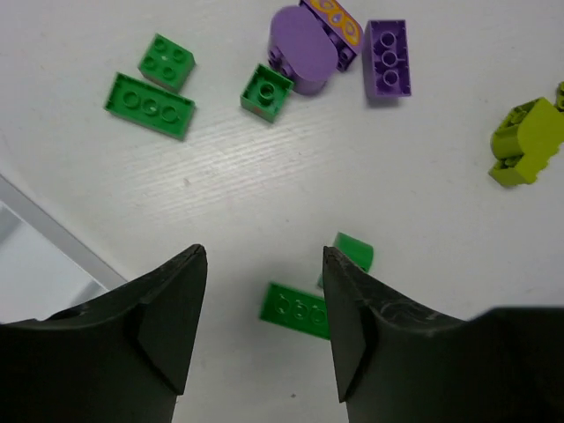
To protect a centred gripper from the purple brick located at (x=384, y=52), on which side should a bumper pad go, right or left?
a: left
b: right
b: right
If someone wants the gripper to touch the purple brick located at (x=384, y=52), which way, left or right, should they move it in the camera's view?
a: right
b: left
a: right
